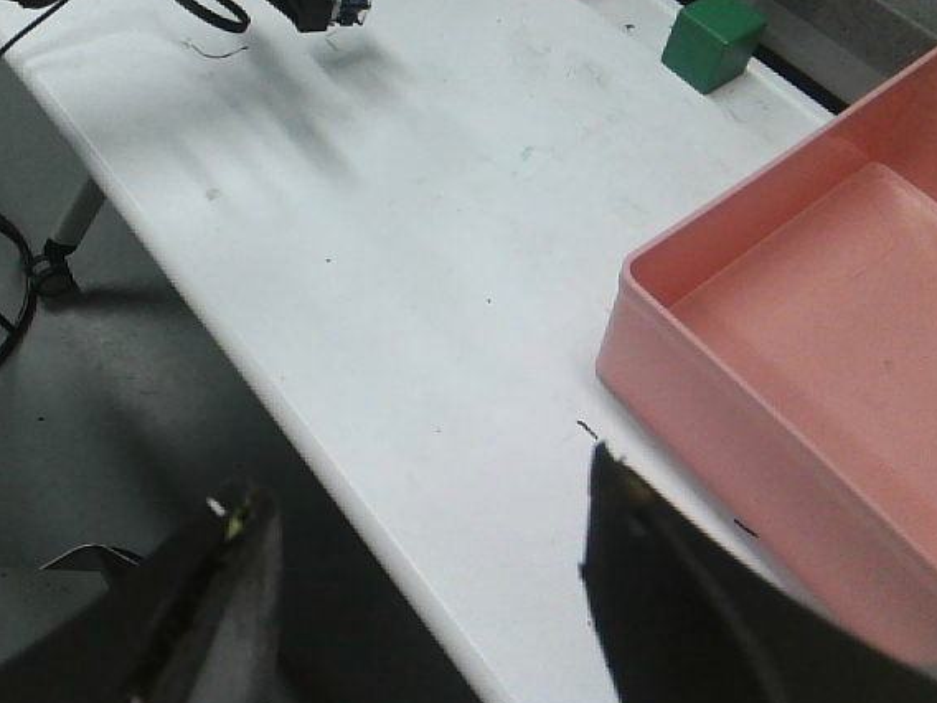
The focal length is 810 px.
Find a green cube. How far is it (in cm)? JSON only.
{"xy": [711, 42], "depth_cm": 59.3}
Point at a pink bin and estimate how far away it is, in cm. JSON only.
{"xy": [774, 342], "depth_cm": 50.1}
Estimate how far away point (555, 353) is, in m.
0.494
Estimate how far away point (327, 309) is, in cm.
49.9
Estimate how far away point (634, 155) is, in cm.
58.7
